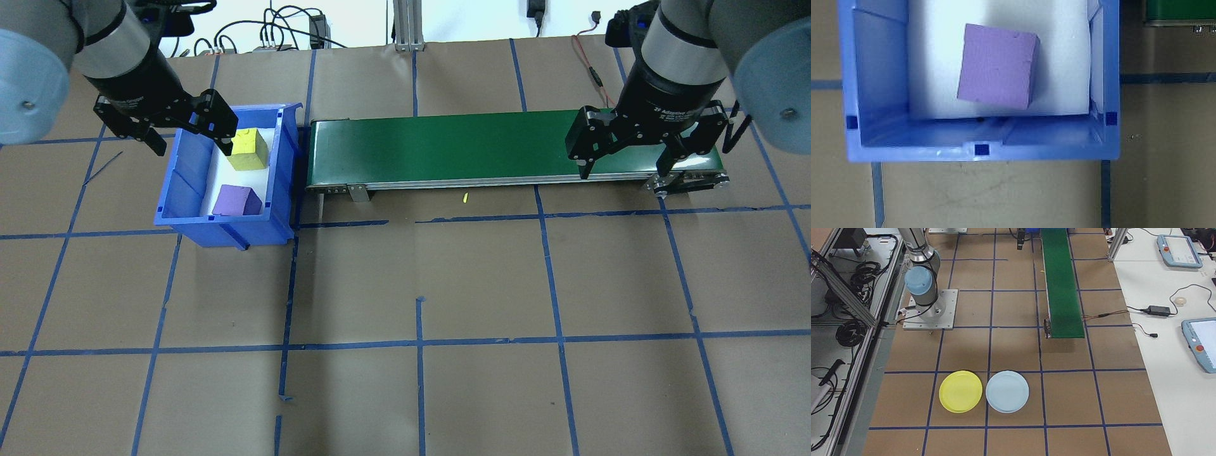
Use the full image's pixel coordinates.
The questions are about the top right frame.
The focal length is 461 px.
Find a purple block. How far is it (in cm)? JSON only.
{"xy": [999, 66], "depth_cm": 37.9}
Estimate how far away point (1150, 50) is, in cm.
46.4
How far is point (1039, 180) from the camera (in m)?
0.487
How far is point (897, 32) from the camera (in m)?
0.411
